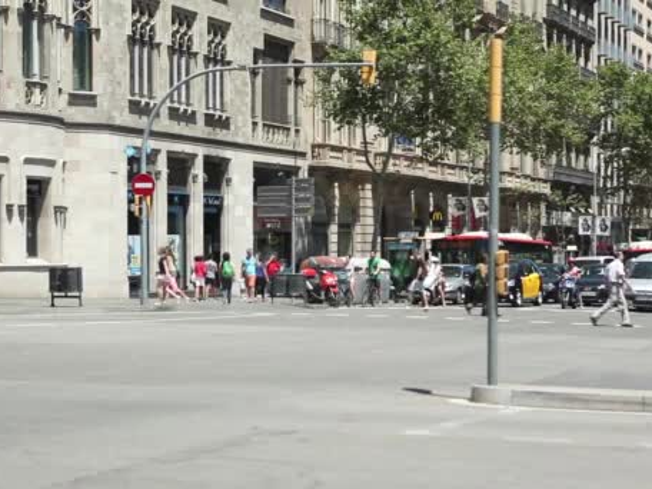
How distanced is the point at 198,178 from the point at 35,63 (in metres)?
9.39

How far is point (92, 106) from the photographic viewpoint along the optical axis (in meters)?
41.3

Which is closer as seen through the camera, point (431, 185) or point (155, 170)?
point (155, 170)

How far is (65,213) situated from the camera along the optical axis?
40.6 meters

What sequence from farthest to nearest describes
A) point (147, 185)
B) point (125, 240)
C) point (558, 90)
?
point (558, 90) > point (125, 240) > point (147, 185)

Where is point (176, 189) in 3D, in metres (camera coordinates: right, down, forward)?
(-5.26, -1.94, 46.05)

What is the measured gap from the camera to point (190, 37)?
4665 centimetres

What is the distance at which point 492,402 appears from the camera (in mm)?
14016

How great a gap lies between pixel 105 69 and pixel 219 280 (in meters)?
9.63

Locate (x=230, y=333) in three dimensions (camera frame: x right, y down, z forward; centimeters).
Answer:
(-188, 176, 2580)

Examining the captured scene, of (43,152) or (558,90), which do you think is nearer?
(43,152)

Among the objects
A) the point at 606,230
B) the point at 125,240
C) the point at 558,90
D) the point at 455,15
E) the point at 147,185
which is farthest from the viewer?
the point at 606,230

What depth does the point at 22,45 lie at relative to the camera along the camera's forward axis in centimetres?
3824

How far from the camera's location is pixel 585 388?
15.1 metres

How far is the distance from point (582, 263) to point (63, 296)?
23672 millimetres

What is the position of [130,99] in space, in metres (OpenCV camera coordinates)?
(-6.39, -4.75, 42.79)

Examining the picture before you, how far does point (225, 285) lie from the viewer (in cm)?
4169

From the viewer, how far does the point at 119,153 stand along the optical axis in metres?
42.1

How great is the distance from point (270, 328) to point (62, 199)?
567 inches

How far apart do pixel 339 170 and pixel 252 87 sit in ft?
22.9

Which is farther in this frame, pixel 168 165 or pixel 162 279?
pixel 168 165

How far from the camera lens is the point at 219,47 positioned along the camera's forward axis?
48.5m

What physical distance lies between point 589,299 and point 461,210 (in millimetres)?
15135
